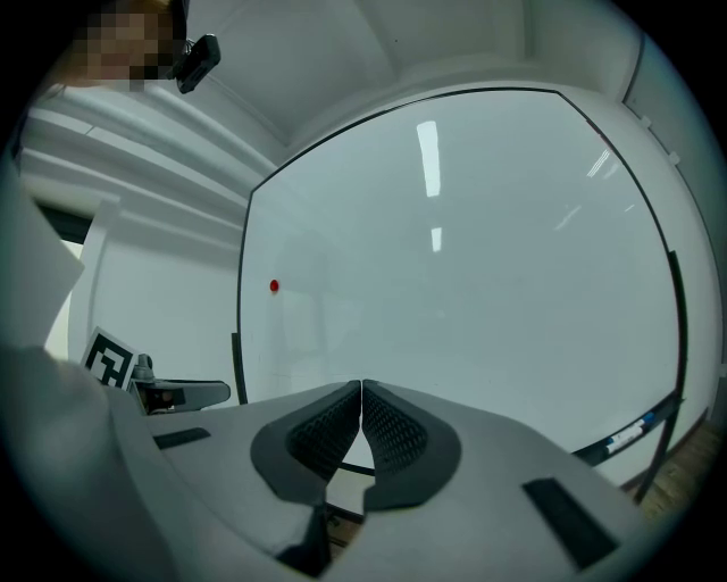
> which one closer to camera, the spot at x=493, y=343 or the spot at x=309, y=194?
the spot at x=493, y=343
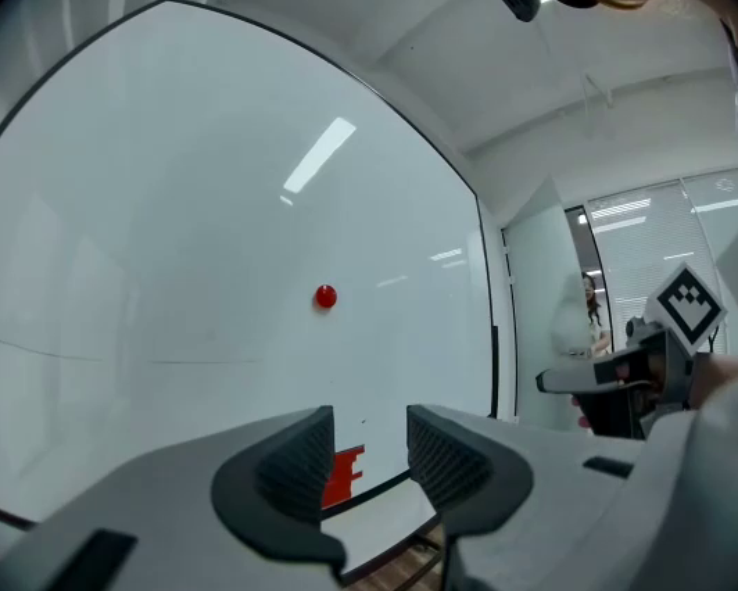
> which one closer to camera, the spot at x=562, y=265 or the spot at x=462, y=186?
the spot at x=462, y=186
